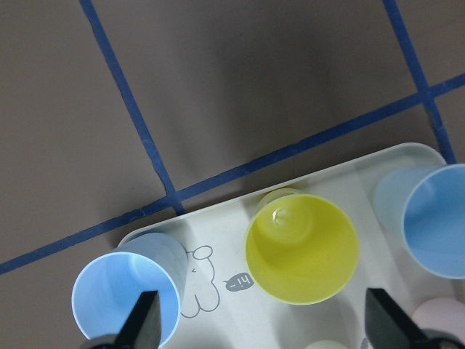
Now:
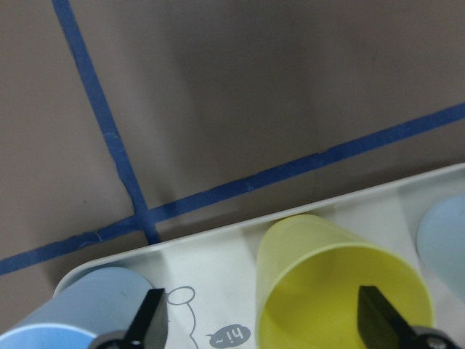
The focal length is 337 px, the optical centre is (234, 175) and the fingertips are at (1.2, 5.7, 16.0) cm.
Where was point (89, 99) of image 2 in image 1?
[131, 119]
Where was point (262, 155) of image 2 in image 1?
[253, 148]
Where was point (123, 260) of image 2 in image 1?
[160, 227]
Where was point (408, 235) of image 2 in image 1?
[367, 201]
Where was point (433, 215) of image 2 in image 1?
[382, 184]
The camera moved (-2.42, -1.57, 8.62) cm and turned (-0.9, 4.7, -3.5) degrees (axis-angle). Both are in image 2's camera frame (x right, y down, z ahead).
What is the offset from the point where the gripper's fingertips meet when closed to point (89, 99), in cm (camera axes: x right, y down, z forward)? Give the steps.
Match in image 1: (131, 119)
Lens distortion: small
Without the rotation = (131, 119) rotated by (0.9, -4.7, 3.5) degrees = (104, 105)
Disparity in x = 104 - 89 = 15 px
Pixels from centre = 104 - 234 = -130 px
Depth = (focal length * move right - pixels from centre * move ahead) / disparity = (337 * (-2.42) - (-130) * 8.62) / 15 = (-815.54 - (-1120.6)) / 15 = 305.06 / 15 = 20.3 cm
Right of the camera = (x - centre x) * depth / focal length = (89 - 234) * 20.3 / 337 = -8.7 cm
Down from the camera = (y - centre y) * depth / focal length = (99 - 175) * 20.3 / 337 = -4.6 cm
Offset = (right, down, depth) - fingertips = (-8.7, -4.6, 20.3) - (1.2, 5.7, 16.0) = (-9.9, -10.3, 4.3) cm
Is that point where the fingertips would close? no
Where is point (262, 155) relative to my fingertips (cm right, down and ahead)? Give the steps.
Match in image 1: (253, 148)
Lens distortion: small
Without the rotation = (253, 148) rotated by (0.9, -4.7, 3.5) degrees = (227, 143)
Disparity in x = 227 - 262 = -35 px
Pixels from centre = 227 - 234 = -7 px
Depth = (focal length * move right - pixels from centre * move ahead) / disparity = (337 * (-2.42) - (-7) * 8.62) / (-35) = (-815.54 - (-60.34)) / (-35) = -755.2 / (-35) = 21.6 cm
Right of the camera = (x - centre x) * depth / focal length = (262 - 234) * 21.6 / 337 = 1.8 cm
Down from the camera = (y - centre y) * depth / focal length = (155 - 175) * 21.6 / 337 = -1.3 cm
Offset = (right, down, depth) - fingertips = (1.8, -1.3, 21.6) - (1.2, 5.7, 16.0) = (0.6, -7.0, 5.6) cm
Is that point where the fingertips would close? no
